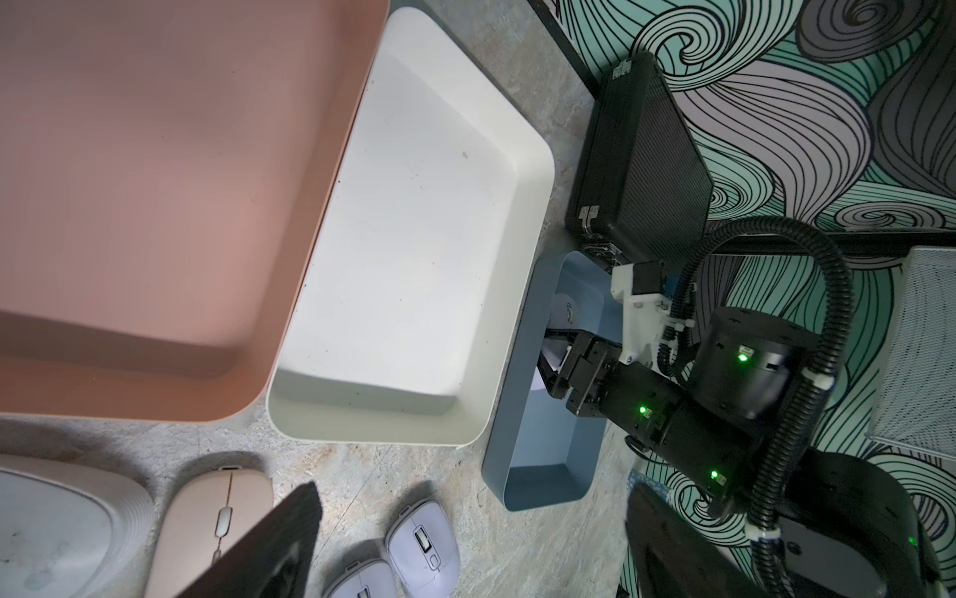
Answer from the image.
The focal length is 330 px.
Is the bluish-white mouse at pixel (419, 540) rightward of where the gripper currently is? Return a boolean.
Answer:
false
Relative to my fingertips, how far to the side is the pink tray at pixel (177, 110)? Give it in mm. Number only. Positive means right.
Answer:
-157
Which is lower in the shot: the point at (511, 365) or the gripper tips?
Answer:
the gripper tips
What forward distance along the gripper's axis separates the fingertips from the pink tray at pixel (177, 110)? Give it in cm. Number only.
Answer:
14.1
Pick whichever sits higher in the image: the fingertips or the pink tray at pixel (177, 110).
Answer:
the pink tray at pixel (177, 110)
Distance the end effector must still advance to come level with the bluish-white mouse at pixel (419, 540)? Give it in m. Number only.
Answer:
0.111
